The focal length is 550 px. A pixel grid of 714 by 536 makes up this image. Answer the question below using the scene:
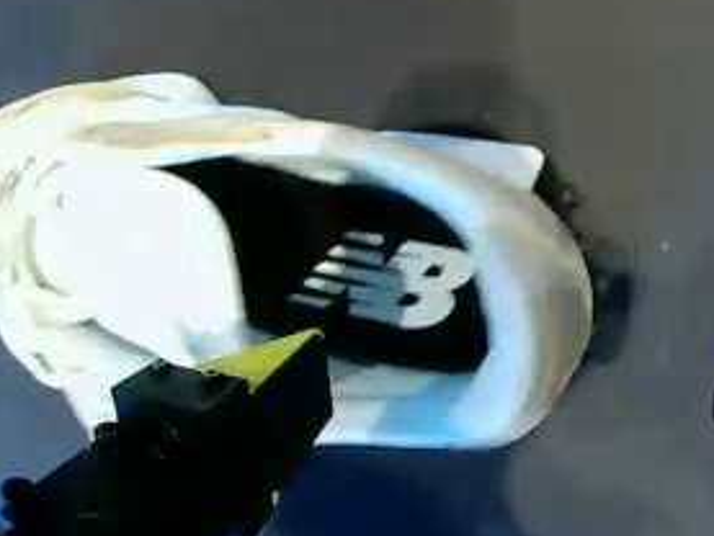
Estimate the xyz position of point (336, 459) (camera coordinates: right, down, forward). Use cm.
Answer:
(-1.5, 9.2, 25.1)

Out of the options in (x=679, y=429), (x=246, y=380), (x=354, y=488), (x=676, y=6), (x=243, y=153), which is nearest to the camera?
(x=246, y=380)

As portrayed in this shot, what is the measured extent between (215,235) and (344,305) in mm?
65

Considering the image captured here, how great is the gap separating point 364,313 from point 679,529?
0.205 meters

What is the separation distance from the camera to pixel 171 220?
13.3cm

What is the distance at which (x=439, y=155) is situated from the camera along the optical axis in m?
0.137

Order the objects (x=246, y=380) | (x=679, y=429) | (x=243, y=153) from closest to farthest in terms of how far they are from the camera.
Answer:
(x=246, y=380) → (x=243, y=153) → (x=679, y=429)

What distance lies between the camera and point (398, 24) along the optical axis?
20.5 cm

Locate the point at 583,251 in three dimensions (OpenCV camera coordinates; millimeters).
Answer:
(91, -5, 207)

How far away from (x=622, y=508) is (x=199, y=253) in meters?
0.225

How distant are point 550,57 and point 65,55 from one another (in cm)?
24.3

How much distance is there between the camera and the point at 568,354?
0.117m

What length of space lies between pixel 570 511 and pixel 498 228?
187 millimetres

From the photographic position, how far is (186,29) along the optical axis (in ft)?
0.740

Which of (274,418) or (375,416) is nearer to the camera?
(274,418)

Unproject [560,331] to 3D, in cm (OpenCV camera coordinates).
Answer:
(4.3, 1.5, 11.1)

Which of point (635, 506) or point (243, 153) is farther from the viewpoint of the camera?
point (635, 506)

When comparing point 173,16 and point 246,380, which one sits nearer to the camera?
point 246,380

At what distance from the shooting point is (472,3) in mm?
197

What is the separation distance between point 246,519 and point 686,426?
0.703ft

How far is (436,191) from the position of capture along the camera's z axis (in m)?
0.129

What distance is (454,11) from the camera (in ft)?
0.652

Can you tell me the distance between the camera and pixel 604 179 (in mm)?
199
